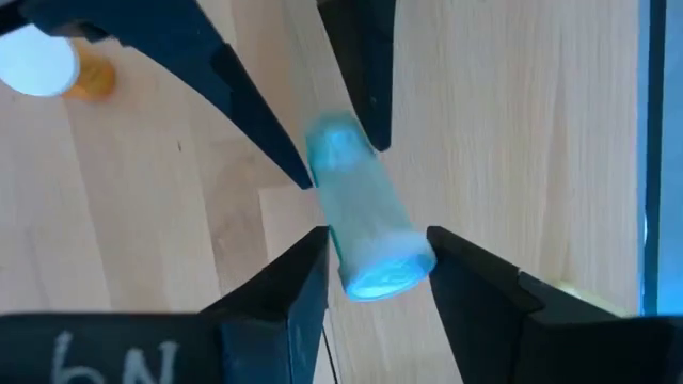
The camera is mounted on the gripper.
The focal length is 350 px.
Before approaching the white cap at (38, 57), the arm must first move 197 millimeters left and 59 millimeters up.
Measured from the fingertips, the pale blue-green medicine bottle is 17 millimeters away.
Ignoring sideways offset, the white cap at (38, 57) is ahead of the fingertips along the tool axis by 133 millimeters.
